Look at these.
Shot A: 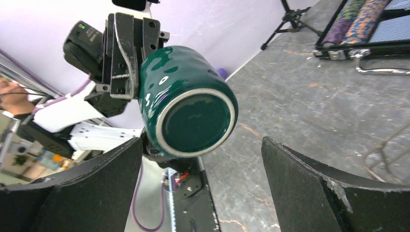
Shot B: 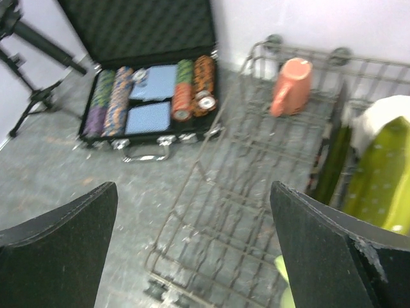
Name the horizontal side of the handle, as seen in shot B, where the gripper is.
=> Left
